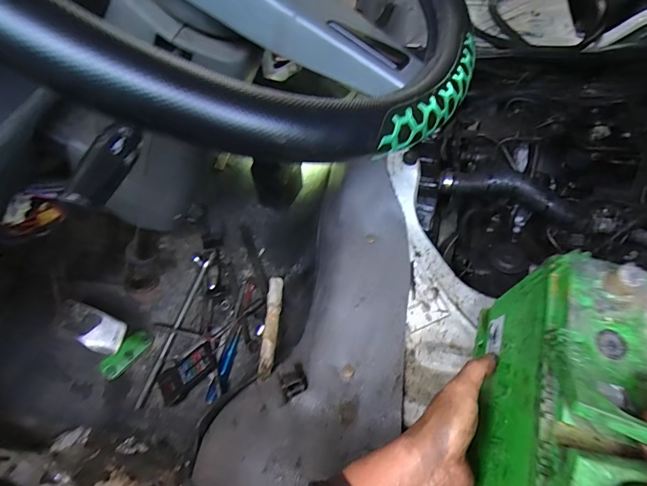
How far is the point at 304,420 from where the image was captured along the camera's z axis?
0.511 meters

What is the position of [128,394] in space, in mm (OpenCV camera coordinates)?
(-368, 287, 720)

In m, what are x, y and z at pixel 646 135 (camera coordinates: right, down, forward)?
(0.557, -0.185, 0.658)

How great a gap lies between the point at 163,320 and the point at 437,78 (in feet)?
2.394

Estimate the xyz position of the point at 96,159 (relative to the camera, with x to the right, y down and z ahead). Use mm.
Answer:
(-122, -44, 204)

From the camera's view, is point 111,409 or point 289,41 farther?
point 111,409

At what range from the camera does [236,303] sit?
0.826m

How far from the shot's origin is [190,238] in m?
0.908

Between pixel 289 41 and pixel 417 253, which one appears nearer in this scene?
pixel 289 41

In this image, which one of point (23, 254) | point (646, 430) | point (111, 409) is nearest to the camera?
point (646, 430)

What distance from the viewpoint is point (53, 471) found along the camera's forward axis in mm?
669

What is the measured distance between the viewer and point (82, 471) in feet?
2.311

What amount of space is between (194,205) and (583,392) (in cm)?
83.4

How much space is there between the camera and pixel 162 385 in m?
0.736

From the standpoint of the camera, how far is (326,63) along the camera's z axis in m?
0.266

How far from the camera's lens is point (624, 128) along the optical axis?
2.301 feet

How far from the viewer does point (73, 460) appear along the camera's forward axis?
2.294 ft

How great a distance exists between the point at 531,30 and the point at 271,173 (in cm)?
75.3

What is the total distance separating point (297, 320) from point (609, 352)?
53.2 centimetres

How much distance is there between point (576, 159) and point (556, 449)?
1.996 feet

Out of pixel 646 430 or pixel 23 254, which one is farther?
pixel 23 254

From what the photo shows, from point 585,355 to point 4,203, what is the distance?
581mm

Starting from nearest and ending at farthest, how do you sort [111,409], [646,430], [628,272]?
[646,430]
[628,272]
[111,409]
